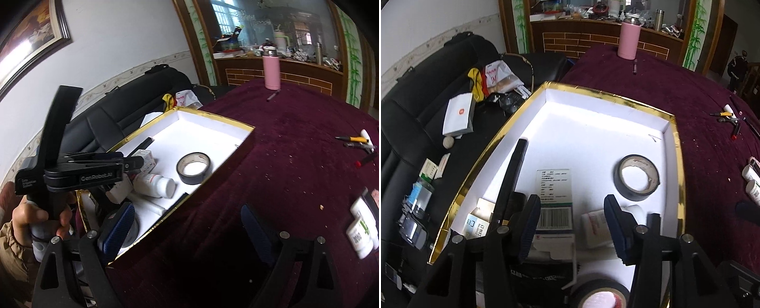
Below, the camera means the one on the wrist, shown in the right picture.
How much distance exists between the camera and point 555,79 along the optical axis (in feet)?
3.247

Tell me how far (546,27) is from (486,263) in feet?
4.572

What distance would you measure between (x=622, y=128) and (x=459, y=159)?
29.01 inches

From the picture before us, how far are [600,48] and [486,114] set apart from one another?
0.711m

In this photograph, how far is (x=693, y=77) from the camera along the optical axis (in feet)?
1.484

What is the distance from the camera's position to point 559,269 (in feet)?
0.376

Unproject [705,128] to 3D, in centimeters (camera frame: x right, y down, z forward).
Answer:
(30.8, -5.9, 27.0)

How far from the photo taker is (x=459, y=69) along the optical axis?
742mm

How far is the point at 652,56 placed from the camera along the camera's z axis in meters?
0.529

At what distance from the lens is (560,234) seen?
0.120 meters

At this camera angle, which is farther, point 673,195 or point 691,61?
point 691,61

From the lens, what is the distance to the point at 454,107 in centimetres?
68.3

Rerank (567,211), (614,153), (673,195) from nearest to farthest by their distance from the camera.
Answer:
(567,211)
(673,195)
(614,153)

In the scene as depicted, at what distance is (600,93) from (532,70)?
0.913 m

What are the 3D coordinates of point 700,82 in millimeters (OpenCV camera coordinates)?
(523, -294, 439)

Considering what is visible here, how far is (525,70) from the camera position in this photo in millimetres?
967

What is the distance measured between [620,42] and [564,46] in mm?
789

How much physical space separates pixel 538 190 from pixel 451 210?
0.098m

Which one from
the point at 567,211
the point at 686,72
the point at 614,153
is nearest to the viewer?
the point at 567,211

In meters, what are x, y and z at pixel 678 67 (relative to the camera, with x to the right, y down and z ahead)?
(0.454, -0.368, 0.491)

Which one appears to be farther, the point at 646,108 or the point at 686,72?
the point at 686,72

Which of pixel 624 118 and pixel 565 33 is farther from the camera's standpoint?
pixel 565 33

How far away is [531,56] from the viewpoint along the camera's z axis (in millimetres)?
1052
